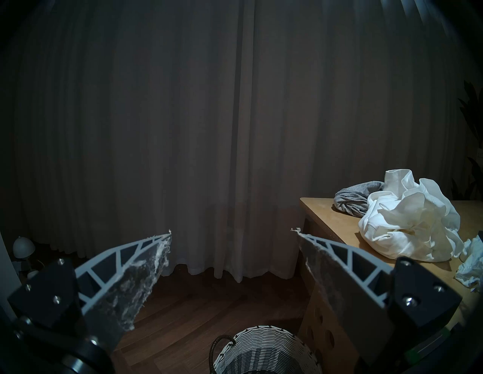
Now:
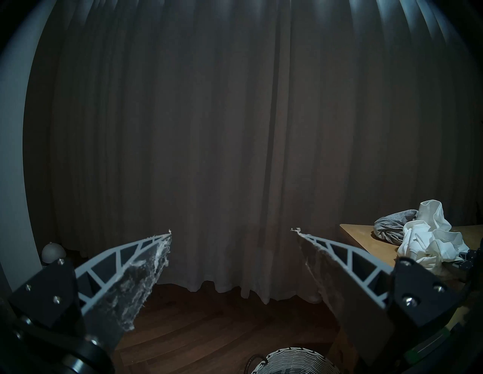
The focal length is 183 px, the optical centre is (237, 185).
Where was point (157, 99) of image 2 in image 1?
[114, 77]
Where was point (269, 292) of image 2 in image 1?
[242, 271]
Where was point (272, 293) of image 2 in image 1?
[244, 271]
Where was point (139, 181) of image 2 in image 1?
[99, 165]
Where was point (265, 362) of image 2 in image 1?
[232, 343]
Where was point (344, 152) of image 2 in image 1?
[310, 128]
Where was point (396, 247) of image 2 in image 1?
[357, 219]
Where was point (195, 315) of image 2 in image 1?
[168, 299]
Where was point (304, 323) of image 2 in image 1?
[277, 299]
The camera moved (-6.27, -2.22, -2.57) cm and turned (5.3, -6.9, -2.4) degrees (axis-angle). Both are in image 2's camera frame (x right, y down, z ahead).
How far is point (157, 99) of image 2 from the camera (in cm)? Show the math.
Match in image 1: (114, 77)
Lens distortion: too large to triangulate
Depth by eye ≈ 103.3 cm
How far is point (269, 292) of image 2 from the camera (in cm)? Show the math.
Match in image 1: (242, 271)
Lens distortion: small
With the camera's turn undone = (242, 271) rotated by (-5.3, 6.9, 2.4) degrees = (261, 294)
Disparity in x = 261 - 269 = -8 px, too small to triangulate
Depth by eye ≈ 112.4 cm
